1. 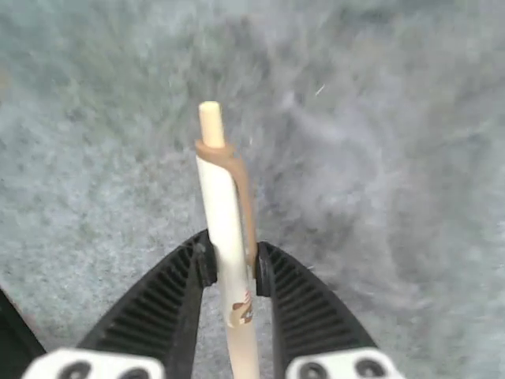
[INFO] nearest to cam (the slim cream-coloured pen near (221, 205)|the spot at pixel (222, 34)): the slim cream-coloured pen near (221, 205)
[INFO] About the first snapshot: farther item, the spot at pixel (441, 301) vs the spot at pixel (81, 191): the spot at pixel (441, 301)
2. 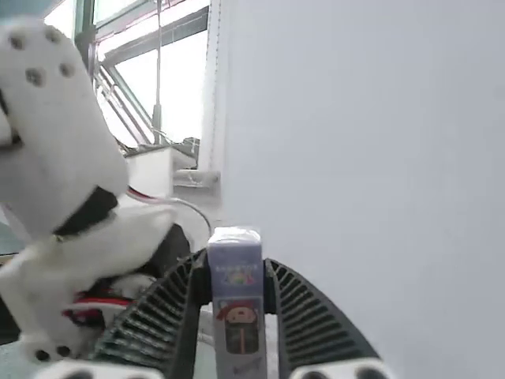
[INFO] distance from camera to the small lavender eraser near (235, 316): 0.13 m
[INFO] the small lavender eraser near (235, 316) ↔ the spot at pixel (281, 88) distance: 0.47 m
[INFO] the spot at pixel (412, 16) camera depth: 0.42 m
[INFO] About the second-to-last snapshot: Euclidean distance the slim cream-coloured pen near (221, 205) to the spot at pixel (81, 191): 0.08 m
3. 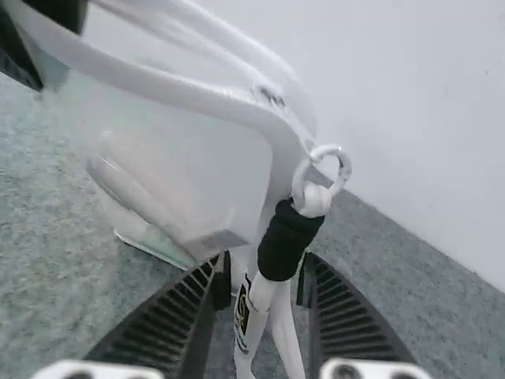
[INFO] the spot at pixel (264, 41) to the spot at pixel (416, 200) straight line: 0.28 m
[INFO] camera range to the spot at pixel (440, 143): 0.36 m
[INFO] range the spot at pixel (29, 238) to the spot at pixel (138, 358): 0.25 m
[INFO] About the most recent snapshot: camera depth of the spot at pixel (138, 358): 0.08 m
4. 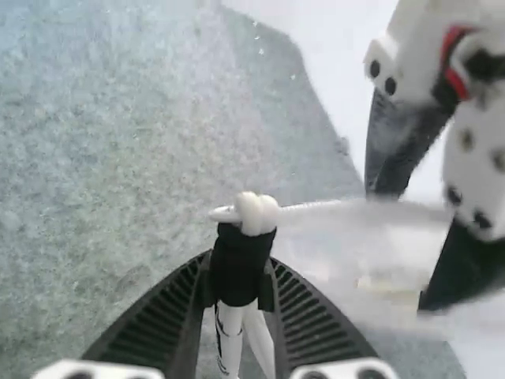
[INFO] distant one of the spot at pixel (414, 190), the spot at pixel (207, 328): the spot at pixel (414, 190)
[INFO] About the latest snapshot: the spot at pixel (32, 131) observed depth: 0.26 m
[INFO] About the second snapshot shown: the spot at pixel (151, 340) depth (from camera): 0.08 m
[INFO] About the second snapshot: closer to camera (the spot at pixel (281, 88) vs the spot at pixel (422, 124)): the spot at pixel (422, 124)
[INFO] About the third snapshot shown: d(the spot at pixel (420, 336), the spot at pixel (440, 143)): 0.19 m
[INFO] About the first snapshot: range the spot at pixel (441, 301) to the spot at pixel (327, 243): 0.07 m
